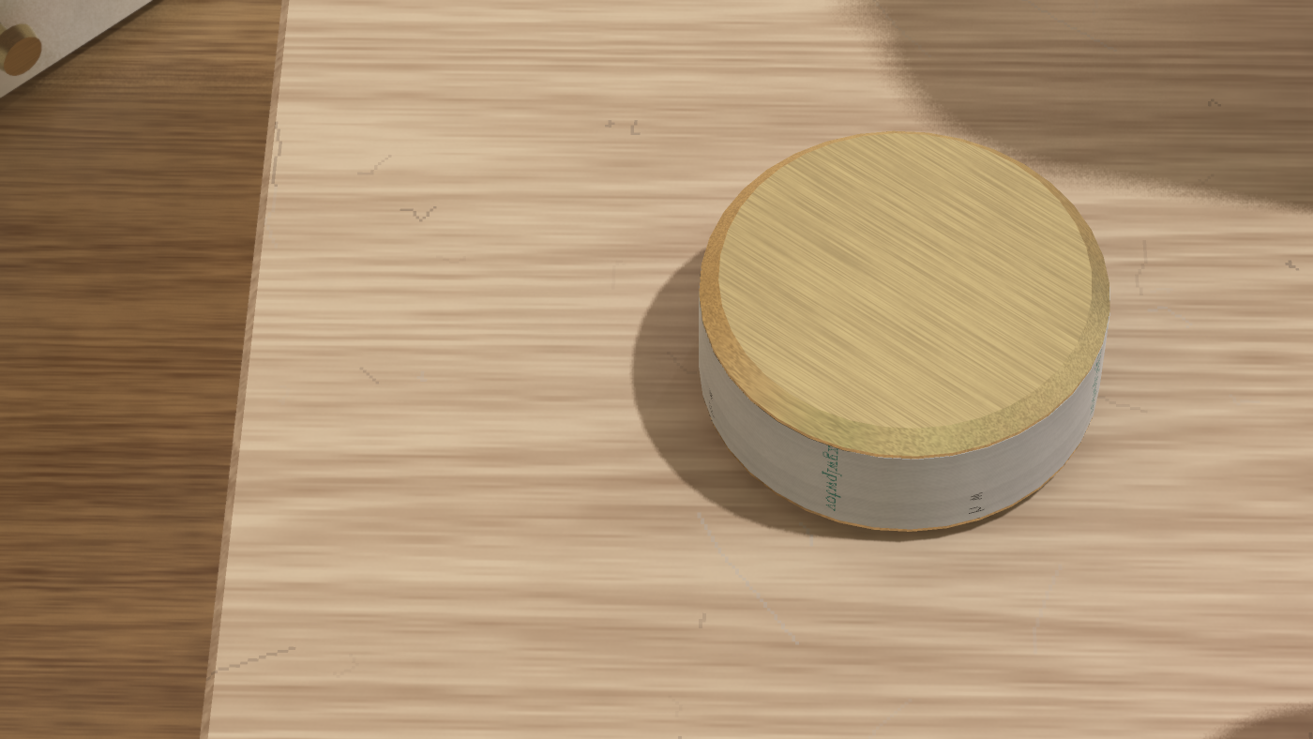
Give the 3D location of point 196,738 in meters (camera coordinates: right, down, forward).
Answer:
(-0.215, 0.172, 1.743)

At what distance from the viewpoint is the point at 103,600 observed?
1789mm

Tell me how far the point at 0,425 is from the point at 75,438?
0.039 metres

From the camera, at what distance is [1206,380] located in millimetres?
796

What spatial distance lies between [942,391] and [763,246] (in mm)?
52

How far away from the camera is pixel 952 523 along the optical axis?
0.769 meters

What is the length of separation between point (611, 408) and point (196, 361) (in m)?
1.102

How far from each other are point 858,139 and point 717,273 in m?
0.047

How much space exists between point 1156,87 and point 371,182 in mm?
179

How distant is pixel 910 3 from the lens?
861mm

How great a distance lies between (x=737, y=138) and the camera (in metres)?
0.838

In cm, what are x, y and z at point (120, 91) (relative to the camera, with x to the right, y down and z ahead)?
(-28.4, -14.7, 198.0)

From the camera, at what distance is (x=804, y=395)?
29.60 inches

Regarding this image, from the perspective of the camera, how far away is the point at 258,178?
6.377ft

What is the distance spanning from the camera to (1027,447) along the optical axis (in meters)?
0.758

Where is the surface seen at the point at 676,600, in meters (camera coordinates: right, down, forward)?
(0.004, 0.047, 0.765)

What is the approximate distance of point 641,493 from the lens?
0.781 m

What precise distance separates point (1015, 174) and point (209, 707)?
201mm
